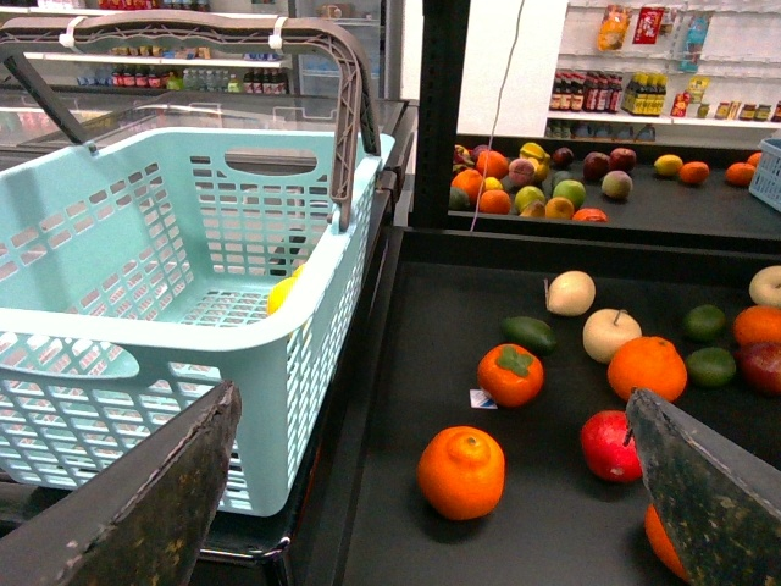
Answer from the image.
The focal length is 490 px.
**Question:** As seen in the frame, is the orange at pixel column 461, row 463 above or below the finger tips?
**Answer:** The orange at pixel column 461, row 463 appears below the finger tips in the frame.

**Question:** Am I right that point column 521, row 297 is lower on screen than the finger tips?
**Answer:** No.

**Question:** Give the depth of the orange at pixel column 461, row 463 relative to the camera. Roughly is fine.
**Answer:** Looks like 483mm.

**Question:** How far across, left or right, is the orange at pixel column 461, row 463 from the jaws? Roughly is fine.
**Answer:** Should be 63mm right.

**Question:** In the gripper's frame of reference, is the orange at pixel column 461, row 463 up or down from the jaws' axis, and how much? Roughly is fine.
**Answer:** Should be 315mm down.

